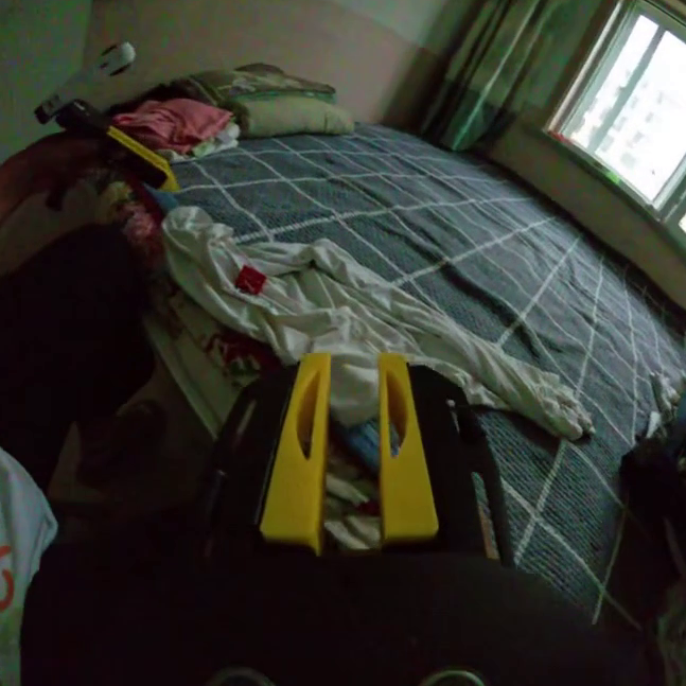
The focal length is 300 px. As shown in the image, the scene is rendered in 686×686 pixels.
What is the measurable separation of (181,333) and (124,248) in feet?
0.543

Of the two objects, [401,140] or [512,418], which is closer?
[512,418]

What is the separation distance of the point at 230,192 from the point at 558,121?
2.007 meters

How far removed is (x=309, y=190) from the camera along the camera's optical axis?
58.3 centimetres

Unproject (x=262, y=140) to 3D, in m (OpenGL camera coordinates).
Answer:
(-0.240, 0.582, -0.739)

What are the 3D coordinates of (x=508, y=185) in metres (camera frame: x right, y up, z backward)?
(0.903, 0.898, -1.381)

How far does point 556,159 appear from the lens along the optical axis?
1.294m

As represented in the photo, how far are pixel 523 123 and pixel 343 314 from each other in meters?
1.960

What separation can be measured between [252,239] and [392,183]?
0.506 m

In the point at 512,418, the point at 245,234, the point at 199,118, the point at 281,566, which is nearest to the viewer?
the point at 281,566

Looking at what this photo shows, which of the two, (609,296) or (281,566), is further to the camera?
(609,296)

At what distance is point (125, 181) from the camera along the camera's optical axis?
45.1 cm

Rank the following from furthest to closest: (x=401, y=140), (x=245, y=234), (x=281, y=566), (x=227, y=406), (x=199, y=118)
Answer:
(x=401, y=140) > (x=199, y=118) > (x=245, y=234) > (x=227, y=406) > (x=281, y=566)

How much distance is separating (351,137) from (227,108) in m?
0.514

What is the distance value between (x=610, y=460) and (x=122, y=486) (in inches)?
37.80

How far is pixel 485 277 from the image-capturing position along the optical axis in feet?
1.869

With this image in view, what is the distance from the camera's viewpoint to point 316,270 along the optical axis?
0.386m

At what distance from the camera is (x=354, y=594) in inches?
1.63

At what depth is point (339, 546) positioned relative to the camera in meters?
0.228

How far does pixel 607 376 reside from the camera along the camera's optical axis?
50.0 cm

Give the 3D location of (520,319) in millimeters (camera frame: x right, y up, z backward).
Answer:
(326, 47, -492)

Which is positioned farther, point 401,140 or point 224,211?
point 401,140

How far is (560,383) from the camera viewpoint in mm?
441
